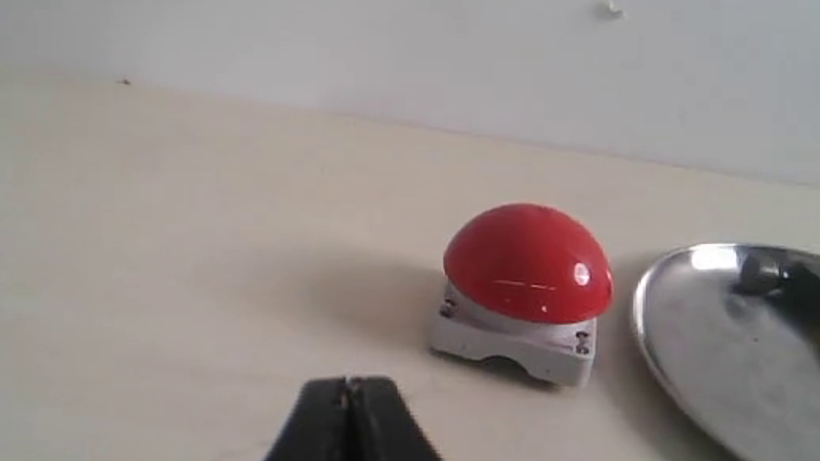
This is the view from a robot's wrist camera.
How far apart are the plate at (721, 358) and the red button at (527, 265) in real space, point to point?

16.0 centimeters

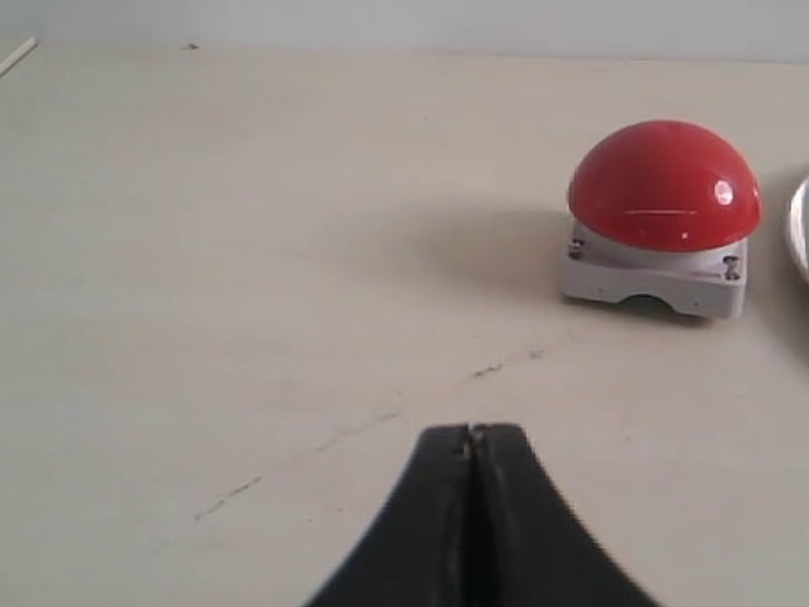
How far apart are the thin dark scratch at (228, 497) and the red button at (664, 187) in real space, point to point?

20.4 centimeters

